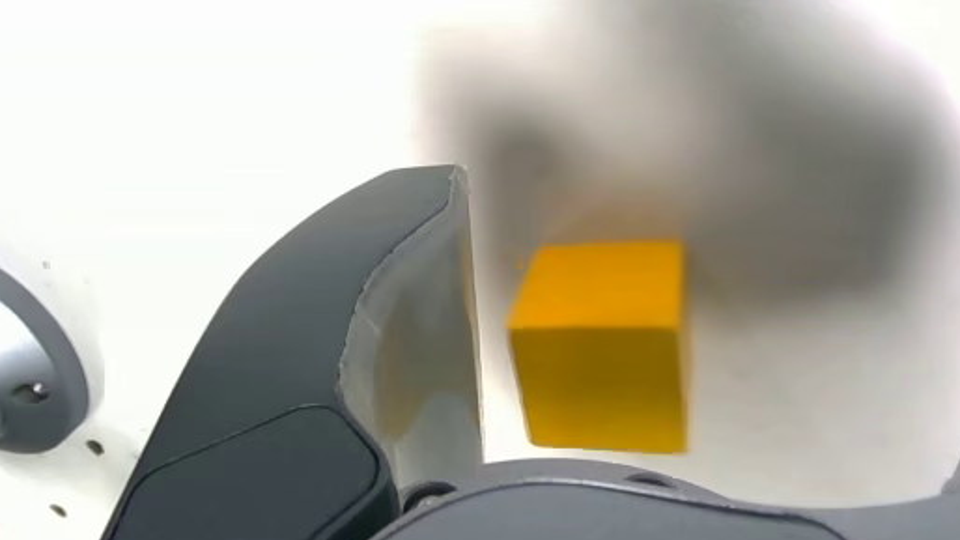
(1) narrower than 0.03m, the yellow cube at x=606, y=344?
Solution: no
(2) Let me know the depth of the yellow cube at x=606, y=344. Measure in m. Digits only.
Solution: 0.170
